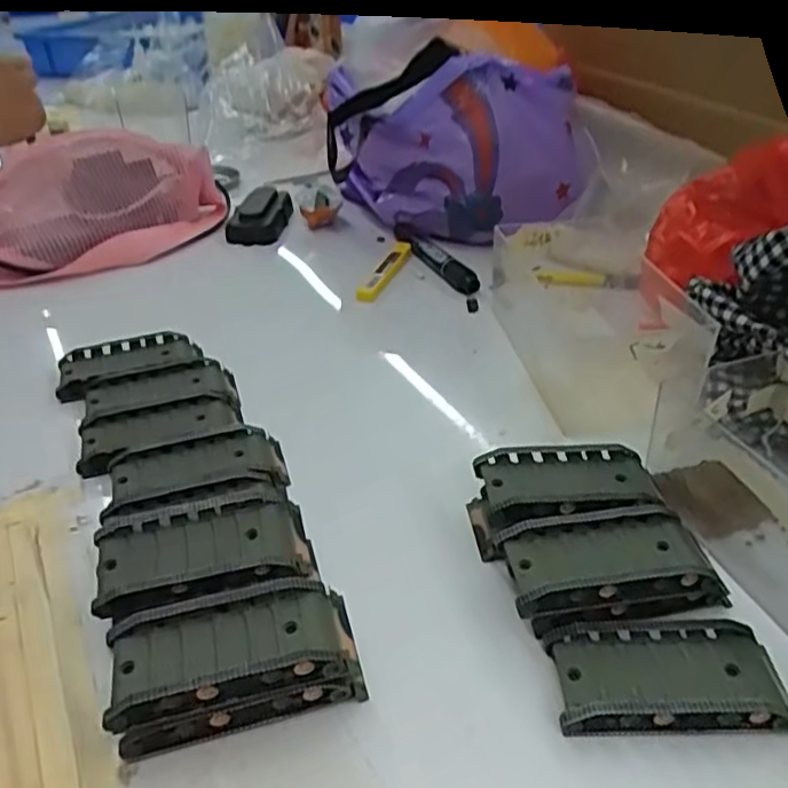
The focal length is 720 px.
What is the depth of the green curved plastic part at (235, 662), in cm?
30.2
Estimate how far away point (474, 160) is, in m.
0.618
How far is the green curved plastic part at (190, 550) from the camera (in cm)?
34.7
